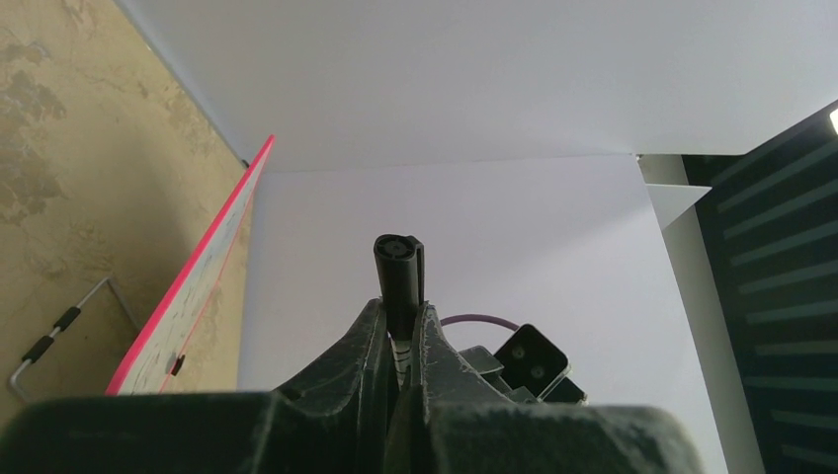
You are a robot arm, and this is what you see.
The z-distance from the camera to the black cap near x=398, y=269 is 12 cm.
